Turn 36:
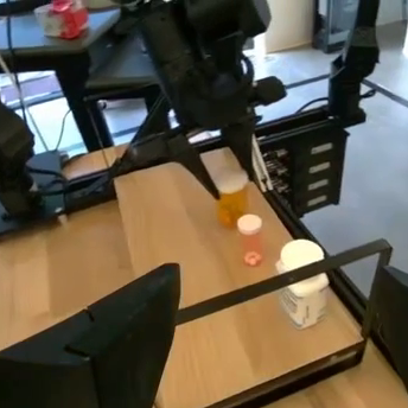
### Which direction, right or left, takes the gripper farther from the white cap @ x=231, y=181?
Right

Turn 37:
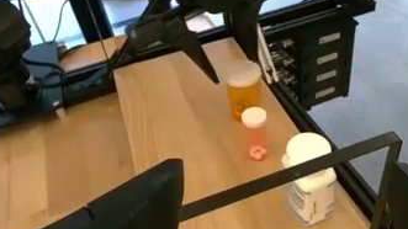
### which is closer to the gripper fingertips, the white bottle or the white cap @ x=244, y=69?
The white bottle

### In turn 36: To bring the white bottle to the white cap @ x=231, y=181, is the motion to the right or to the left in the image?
Left

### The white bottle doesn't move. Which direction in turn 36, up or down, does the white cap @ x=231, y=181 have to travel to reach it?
Down

